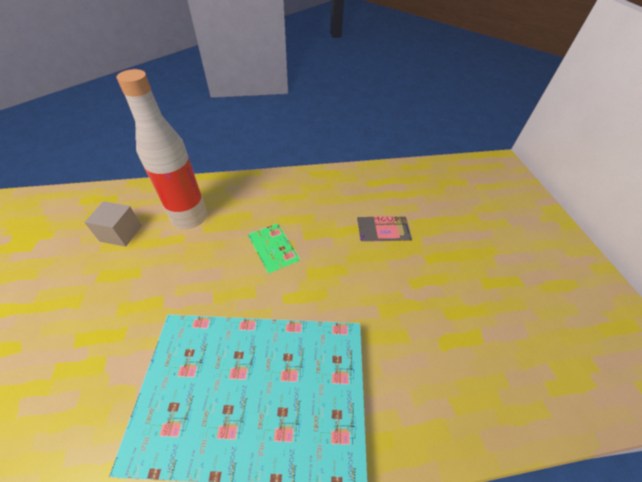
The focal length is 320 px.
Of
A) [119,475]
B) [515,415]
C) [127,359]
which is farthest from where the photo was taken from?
[127,359]

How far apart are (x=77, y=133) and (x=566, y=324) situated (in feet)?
7.788

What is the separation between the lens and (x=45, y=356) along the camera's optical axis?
393mm

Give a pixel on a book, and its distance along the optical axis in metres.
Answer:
(249,403), 0.350 metres

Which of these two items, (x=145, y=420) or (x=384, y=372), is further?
(x=384, y=372)

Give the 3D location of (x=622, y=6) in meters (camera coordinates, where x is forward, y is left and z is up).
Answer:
(0.469, -0.438, 0.341)

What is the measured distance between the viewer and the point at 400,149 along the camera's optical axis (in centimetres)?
187.8

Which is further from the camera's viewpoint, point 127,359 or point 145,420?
point 127,359

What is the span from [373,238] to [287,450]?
318 mm

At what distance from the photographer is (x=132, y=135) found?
1.877 m

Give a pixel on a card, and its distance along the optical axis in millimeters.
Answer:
(383, 229), 540 millimeters

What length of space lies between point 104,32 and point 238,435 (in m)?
2.829

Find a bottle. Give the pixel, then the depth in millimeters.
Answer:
[163, 154], 420 millimeters

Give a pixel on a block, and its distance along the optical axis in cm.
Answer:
(113, 223), 47.0 cm

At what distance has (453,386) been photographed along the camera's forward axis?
1.268 feet

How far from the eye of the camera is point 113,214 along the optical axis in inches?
18.93

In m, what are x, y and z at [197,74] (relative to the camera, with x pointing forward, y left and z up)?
(2.383, 0.916, 1.230)

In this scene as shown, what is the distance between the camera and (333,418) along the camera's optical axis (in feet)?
1.126

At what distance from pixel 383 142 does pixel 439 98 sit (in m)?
0.723

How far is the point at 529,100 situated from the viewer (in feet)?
7.522

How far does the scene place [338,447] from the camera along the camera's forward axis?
0.327 m
